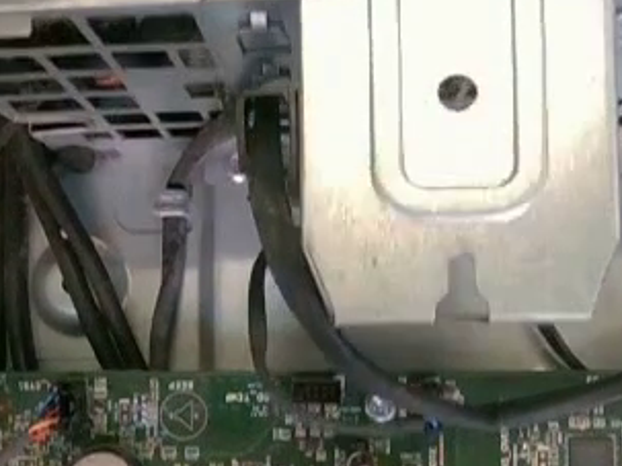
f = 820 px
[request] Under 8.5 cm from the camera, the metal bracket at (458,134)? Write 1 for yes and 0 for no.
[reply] 0
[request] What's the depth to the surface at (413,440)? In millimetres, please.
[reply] Somewhere near 203 mm.
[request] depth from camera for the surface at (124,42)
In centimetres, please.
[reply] Maybe 15.5 cm.
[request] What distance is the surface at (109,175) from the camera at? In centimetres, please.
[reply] The surface at (109,175) sits about 23.2 cm away.
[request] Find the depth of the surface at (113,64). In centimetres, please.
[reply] It's 16.6 cm away.
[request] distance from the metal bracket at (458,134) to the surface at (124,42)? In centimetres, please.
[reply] About 6.6 cm.
